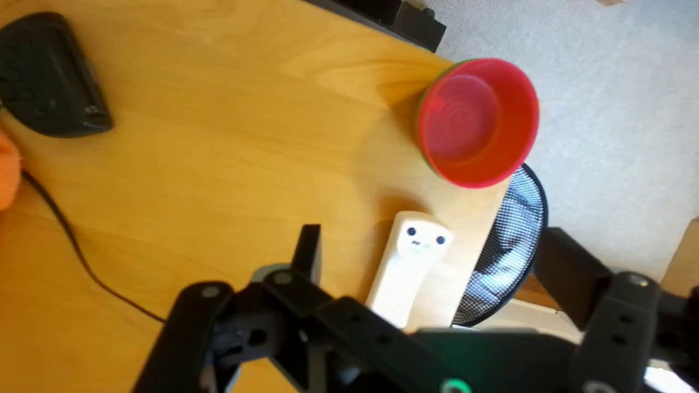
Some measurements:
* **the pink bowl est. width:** 11.6 cm.
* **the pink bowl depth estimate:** 41.3 cm.
